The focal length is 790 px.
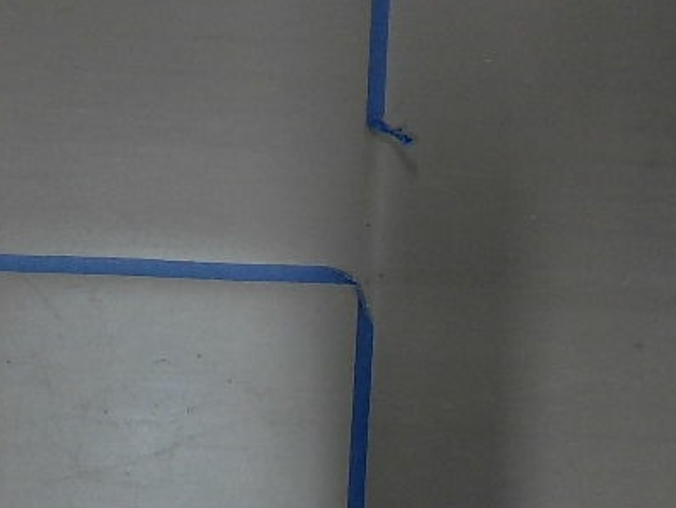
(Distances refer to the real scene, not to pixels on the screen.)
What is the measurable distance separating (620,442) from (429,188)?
18.8cm

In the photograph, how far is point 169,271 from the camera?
0.456 meters

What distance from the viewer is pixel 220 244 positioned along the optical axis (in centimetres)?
45.6

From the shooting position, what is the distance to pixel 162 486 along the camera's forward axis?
465 millimetres

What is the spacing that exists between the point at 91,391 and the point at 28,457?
0.056 meters

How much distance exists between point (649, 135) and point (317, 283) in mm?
206

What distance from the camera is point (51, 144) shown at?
1.475ft

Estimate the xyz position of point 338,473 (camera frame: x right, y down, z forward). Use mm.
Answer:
(0, 131, 467)

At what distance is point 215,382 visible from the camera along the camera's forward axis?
18.16 inches

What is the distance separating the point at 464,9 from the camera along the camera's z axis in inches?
17.69

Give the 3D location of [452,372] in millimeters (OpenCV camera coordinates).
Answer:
(67, 70, 464)

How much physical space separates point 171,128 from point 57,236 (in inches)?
3.59

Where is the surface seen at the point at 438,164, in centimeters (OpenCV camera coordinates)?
(5.7, -5.1, 45.5)

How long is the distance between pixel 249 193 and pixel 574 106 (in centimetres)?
19.1

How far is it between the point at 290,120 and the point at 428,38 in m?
0.090

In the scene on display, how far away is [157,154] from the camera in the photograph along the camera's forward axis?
1.480ft

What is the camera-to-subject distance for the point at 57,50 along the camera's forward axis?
44.6 cm

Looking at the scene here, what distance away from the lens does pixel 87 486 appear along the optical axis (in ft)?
1.523
